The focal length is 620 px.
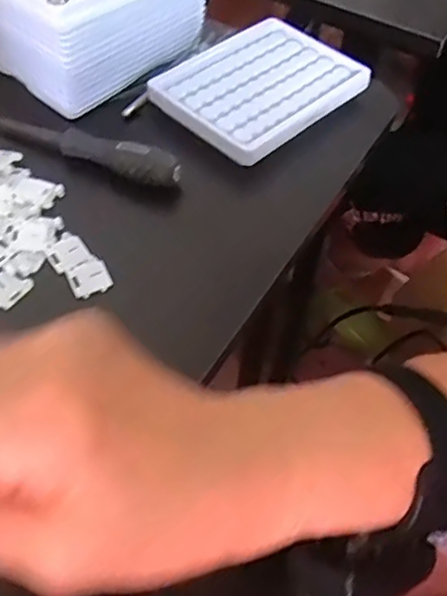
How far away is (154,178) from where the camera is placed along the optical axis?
367mm

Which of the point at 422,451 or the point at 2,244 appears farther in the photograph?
the point at 2,244

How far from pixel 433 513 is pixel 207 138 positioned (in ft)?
0.860

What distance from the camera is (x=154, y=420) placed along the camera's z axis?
7.34 inches

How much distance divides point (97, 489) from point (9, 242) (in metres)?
0.213

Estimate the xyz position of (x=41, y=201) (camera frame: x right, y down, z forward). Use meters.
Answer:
(-0.109, -0.058, 0.367)

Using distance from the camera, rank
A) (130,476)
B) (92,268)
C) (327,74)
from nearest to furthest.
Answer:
(130,476), (92,268), (327,74)

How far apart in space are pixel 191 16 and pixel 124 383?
1.114ft

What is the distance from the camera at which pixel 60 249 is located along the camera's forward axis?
0.345 meters

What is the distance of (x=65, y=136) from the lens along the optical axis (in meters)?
0.388

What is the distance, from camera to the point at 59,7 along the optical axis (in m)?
0.356

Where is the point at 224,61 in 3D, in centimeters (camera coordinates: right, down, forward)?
(0.1, -17.2, 43.8)

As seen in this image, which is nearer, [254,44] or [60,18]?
[60,18]

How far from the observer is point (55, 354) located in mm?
178

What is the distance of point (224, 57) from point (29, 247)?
8.15 inches

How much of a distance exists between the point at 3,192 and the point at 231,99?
0.163m

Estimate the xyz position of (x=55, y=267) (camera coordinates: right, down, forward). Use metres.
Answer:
(-0.093, -0.017, 0.338)

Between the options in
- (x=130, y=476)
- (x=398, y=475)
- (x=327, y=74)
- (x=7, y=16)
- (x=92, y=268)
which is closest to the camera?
(x=130, y=476)

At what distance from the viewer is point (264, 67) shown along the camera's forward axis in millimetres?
436

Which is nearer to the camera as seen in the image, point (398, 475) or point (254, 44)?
point (398, 475)

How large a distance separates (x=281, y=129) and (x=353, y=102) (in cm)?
9.1

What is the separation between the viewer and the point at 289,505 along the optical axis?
0.685ft

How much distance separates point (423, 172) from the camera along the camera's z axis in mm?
836
